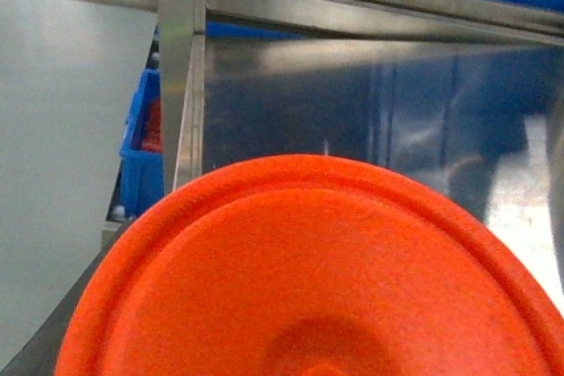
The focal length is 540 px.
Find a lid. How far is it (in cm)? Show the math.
Location: (306, 290)
Edge pixels: (85, 291), (542, 291)
Apparent span = 542 - 85 = 457 px
Real span ≈ 6.4 cm
Depth = focal length * real span / apparent span = 540 * 6.4 / 457 = 7.6 cm
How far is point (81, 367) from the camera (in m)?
0.070
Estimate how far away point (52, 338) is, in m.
0.080
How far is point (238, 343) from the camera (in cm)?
7.2
